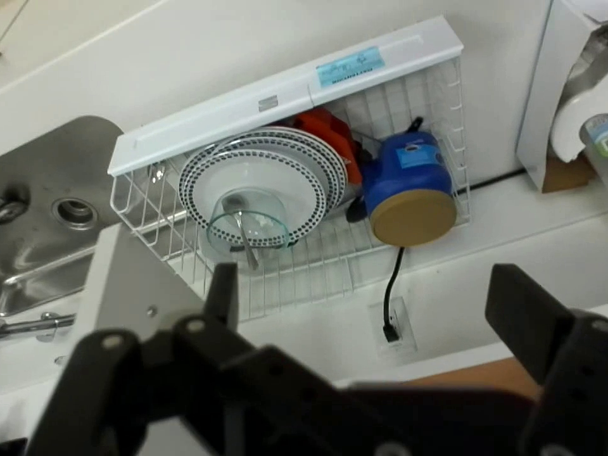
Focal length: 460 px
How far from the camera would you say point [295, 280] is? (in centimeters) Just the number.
101.7
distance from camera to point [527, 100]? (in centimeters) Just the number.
85.3
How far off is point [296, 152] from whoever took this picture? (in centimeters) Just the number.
76.8
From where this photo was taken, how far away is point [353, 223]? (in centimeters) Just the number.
103.6
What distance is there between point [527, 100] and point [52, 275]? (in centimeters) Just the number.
114.8
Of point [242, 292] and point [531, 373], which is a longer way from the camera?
point [242, 292]
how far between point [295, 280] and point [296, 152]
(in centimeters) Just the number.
34.6
